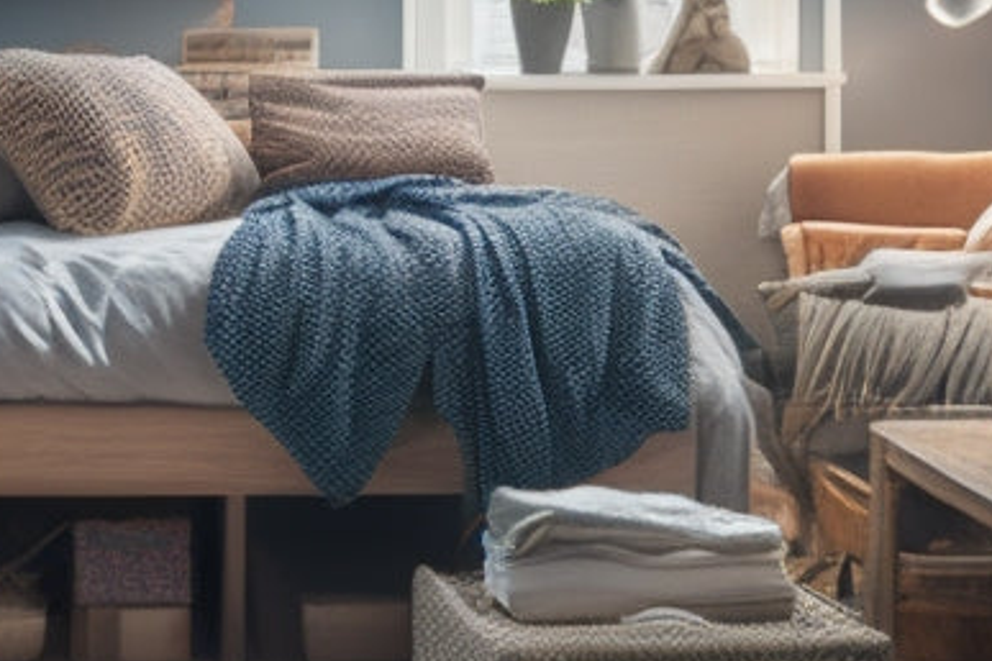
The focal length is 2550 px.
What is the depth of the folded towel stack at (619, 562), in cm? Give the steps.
Opposite edges: (483, 555), (786, 555)
Physical size ≈ 34.6 cm
Size in the image = 786 − 483 = 303 px
Distance from the camera = focal length × physical size ÷ size in the image = 2550 × 34.6 ÷ 303 = 291.2 cm
